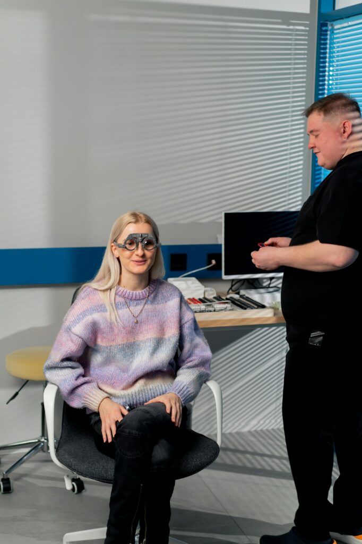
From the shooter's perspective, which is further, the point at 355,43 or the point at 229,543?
the point at 355,43

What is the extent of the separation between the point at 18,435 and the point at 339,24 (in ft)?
9.38

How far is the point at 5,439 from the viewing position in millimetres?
3434

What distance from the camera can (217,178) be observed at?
3582 mm

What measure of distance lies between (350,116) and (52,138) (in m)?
1.58

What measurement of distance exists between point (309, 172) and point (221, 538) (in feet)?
6.99

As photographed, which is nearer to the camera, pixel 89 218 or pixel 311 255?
pixel 311 255

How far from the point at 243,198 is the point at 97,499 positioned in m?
1.78

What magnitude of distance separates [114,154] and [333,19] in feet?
4.80

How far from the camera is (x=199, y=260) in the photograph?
3576 millimetres

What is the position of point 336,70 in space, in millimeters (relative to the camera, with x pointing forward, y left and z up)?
(3617, -872, 1128)

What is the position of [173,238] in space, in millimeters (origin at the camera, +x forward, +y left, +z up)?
(3549, 42, 183)

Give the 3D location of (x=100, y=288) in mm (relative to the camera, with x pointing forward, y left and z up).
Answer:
(2430, 303, -61)

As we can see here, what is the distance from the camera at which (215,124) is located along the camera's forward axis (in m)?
3.53

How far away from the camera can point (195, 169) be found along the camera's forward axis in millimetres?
3525

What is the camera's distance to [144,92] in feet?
11.0

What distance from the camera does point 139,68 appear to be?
131 inches

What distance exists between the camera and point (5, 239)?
3.26 meters

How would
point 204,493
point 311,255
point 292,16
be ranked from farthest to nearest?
1. point 292,16
2. point 204,493
3. point 311,255

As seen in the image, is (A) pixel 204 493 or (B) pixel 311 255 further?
(A) pixel 204 493

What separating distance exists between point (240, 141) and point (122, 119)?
684mm

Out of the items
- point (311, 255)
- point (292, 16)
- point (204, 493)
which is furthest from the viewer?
point (292, 16)

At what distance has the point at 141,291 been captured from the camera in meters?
2.46
